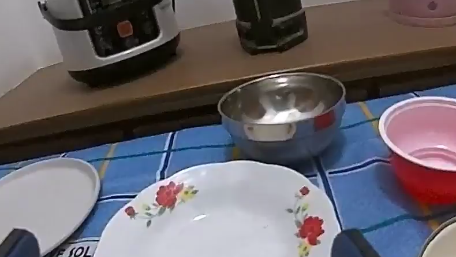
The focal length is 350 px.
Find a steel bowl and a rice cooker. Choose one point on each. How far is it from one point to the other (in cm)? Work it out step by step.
Steel bowl: pixel (298, 131), depth: about 29.1 cm
Rice cooker: pixel (108, 8), depth: about 49.6 cm
Difference across the image: about 27.7 cm
Depth difference = 49.6 - 29.1 = 20.5 cm
Total distance = sqrt(difference across the image^2 + depth difference^2) = sqrt(27.7^2 + 20.5^2) = 34.5 cm
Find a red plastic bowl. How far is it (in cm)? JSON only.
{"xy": [445, 144], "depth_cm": 26.6}
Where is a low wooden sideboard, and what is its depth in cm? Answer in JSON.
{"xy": [28, 118], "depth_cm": 53.5}
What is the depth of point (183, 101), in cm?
46.4
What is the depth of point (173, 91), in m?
0.463
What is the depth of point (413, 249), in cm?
20.1
